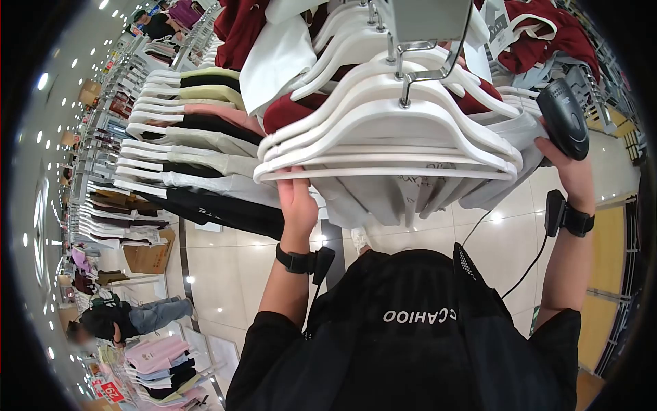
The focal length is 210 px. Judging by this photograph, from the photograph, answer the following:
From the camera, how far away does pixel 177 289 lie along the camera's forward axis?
1654 mm

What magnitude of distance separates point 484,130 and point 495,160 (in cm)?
3.5

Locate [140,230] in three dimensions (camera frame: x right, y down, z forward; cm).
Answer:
(-117.6, 12.1, 87.3)

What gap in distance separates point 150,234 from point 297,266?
1.247m

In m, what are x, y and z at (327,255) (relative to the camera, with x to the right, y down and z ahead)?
(-0.010, 0.081, 0.376)

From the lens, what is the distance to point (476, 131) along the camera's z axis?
0.512ft

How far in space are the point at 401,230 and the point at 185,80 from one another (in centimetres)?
141.0

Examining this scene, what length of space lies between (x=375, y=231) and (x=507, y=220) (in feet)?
3.230

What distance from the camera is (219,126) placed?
384 mm

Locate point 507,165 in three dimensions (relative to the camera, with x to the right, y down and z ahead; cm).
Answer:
(20.7, -5.4, 18.3)

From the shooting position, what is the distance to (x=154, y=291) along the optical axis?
1.667m

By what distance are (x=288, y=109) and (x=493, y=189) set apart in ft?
1.376

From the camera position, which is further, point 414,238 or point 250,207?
point 414,238

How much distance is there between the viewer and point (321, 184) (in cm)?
36.9

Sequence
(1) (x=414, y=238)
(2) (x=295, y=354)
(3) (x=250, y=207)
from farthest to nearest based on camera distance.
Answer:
(1) (x=414, y=238)
(3) (x=250, y=207)
(2) (x=295, y=354)

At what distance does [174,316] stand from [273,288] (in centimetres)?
193.8

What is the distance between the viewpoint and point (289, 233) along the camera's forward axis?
347mm

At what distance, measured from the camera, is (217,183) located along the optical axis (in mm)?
310

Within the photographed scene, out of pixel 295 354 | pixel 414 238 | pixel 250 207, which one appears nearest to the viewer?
pixel 295 354

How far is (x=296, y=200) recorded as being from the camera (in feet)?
1.042

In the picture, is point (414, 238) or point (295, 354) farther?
point (414, 238)

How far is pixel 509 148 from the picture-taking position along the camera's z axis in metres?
0.175
